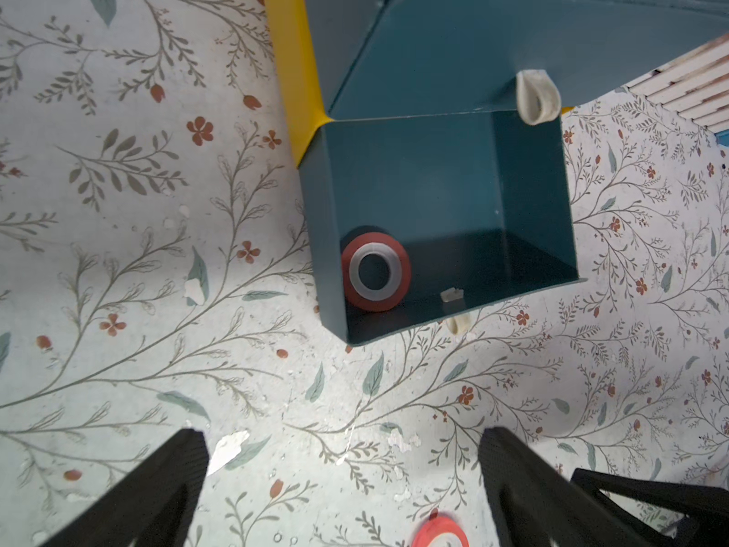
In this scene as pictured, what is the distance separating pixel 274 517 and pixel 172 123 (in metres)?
0.25

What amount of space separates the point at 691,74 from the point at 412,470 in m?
0.45

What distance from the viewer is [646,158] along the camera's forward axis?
14.14 inches

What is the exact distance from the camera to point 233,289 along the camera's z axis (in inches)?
7.72

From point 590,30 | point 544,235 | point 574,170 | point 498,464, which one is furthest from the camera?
point 574,170

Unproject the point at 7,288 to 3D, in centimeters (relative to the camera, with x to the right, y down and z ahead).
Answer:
(-19.2, 0.8, 15.4)

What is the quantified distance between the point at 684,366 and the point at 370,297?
16.14 inches

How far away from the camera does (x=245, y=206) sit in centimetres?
20.1

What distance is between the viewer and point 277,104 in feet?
0.69

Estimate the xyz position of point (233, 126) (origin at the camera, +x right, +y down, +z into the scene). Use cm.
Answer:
(-8.7, -9.1, 19.9)

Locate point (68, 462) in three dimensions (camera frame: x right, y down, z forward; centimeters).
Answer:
(-16.5, 9.9, 16.2)

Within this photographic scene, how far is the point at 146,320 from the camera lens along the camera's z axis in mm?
178

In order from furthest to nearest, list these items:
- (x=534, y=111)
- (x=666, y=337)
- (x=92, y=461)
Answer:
(x=666, y=337), (x=92, y=461), (x=534, y=111)

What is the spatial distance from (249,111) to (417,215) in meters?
0.14

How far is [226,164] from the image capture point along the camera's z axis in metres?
0.20

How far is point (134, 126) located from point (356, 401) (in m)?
0.22

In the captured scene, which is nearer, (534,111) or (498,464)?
(498,464)

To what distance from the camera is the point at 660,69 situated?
32.1 centimetres

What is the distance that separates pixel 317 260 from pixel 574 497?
0.527 feet

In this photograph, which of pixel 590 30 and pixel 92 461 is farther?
pixel 92 461

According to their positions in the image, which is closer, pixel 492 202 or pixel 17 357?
pixel 17 357

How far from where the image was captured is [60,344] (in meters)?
0.16

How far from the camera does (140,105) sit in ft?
0.59
